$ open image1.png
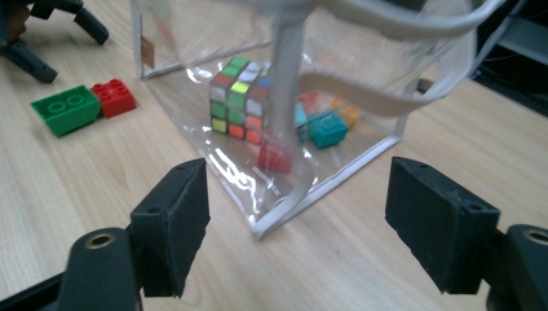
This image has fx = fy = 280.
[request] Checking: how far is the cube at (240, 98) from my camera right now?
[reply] 0.249 m
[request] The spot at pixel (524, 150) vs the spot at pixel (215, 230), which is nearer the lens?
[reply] the spot at pixel (215, 230)
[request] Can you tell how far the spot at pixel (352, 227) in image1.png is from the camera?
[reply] 0.238 m
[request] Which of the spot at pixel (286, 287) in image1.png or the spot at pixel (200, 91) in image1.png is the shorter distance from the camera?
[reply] the spot at pixel (286, 287) in image1.png
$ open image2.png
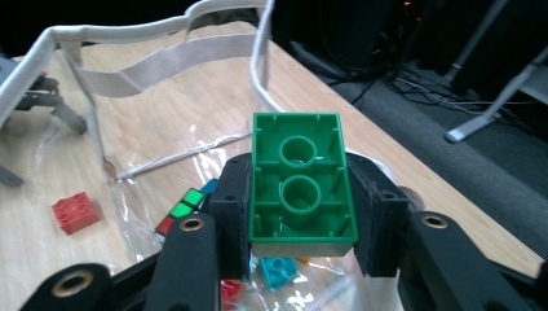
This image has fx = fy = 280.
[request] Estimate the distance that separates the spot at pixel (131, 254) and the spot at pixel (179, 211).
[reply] 0.079 m
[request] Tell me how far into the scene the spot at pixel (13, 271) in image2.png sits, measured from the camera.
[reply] 0.264 m
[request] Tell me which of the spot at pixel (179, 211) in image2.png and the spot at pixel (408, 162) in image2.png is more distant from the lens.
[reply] the spot at pixel (408, 162) in image2.png
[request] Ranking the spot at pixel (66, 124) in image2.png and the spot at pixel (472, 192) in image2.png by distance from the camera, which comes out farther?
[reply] the spot at pixel (472, 192) in image2.png
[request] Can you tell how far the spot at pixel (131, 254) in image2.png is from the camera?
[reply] 0.288 m
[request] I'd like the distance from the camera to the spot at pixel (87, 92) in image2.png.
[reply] 0.220 m
